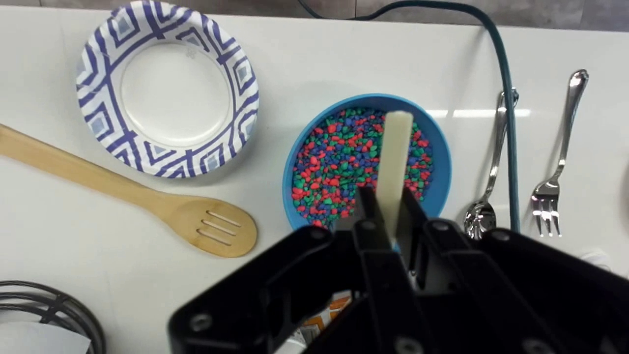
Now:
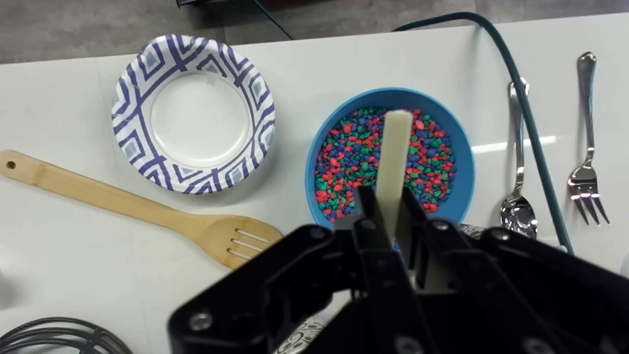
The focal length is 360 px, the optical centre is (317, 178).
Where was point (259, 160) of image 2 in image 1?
[237, 150]
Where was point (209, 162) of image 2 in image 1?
[184, 143]
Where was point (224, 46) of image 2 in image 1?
[209, 21]
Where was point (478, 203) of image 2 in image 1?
[447, 206]
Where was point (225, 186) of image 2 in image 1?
[199, 173]
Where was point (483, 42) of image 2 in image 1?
[484, 46]
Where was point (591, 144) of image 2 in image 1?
[563, 160]
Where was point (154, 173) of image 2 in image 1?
[123, 152]
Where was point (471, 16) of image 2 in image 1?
[475, 12]
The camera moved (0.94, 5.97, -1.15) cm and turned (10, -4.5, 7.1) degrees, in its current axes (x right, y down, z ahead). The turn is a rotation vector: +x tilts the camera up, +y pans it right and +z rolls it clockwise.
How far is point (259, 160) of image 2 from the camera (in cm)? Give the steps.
Match in image 1: (237, 150)
Lens distortion: small
Without the rotation = (237, 150) rotated by (-10, 4.5, -7.1) degrees = (267, 221)
Parallax in y = 221 − 160 = 61 px
Pixels from centre = 221 − 178 = 43 px
Depth = (focal length × move down − pixels from centre × move ahead) ÷ parallax = (360 × 5.97 − 43 × (-1.15)) ÷ 61 = (2149.2 − (-49.45)) ÷ 61 = 2198.65 ÷ 61 = 36.0 cm
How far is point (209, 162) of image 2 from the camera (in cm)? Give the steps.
Match in image 1: (184, 143)
Lens distortion: small
Without the rotation = (184, 143) rotated by (-10, 4.5, -7.1) degrees = (216, 221)
Parallax in y = 221 − 162 = 59 px
Pixels from centre = 221 − 178 = 43 px
Depth = (focal length × move down − pixels from centre × move ahead) ÷ parallax = (360 × 5.97 − 43 × (-1.15)) ÷ 59 = (2149.2 − (-49.45)) ÷ 59 = 2198.65 ÷ 59 = 37.3 cm
